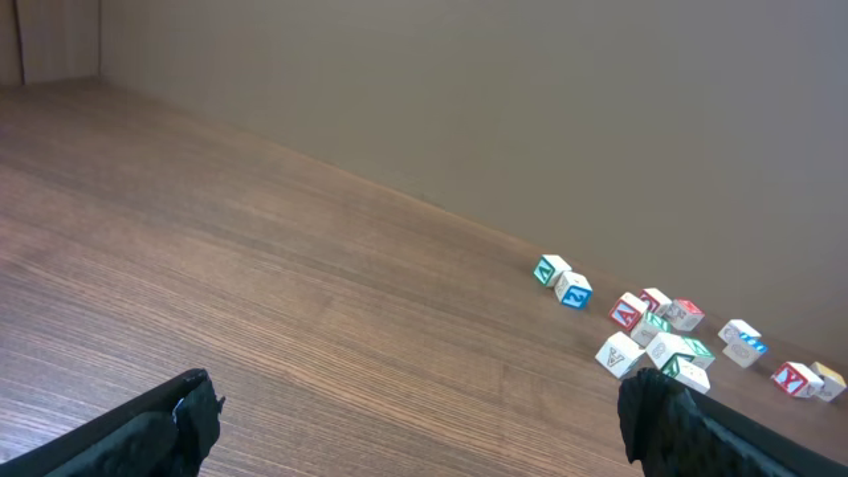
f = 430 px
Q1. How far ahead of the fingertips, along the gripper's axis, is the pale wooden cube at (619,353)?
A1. 26.1 cm

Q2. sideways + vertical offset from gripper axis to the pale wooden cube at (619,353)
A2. 19.3 cm to the right, then 21.5 cm down

